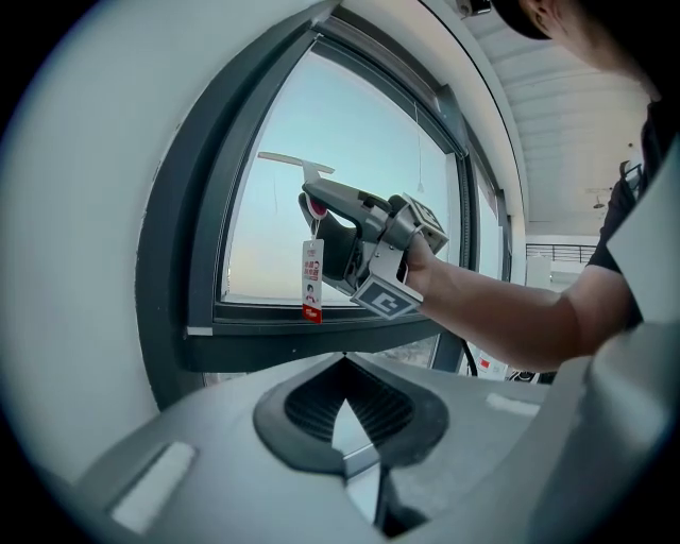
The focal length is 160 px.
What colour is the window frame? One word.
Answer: Grey
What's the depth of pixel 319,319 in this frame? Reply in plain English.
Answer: Its depth is about 180mm.
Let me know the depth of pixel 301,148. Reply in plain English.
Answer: Roughly 277mm.
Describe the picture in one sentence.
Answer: A fisheye view shows a person's arm beside a window, with a hand-held gripper bearing square black-and-white markers and a red and white tag hanging in front of it.
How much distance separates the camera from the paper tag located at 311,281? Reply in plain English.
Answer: Looks like 183mm.
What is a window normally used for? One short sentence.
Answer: It lets in light and lets people see outside.
